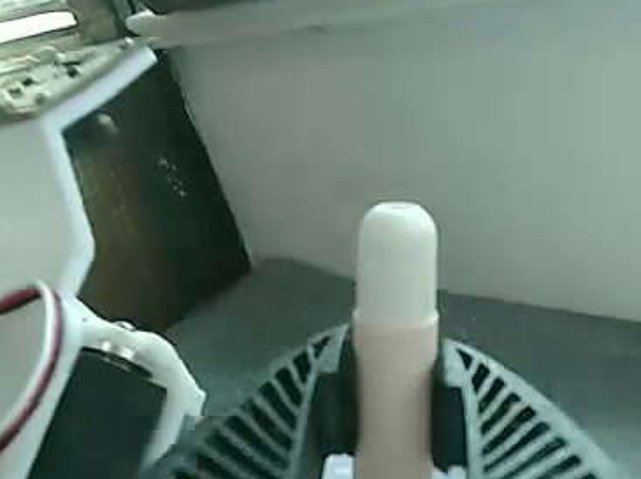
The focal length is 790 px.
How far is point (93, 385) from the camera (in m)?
0.182
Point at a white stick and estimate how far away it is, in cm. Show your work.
Location: (394, 314)
Opposite edges: (359, 414), (429, 414)
Size in pixels = 429 - 359 = 70 px
Real size: about 1.1 cm
Depth = focal length * real size / size in pixels = 790 * 1.1 / 70 = 12.4 cm
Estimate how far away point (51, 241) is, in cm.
19.4
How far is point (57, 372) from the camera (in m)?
0.173
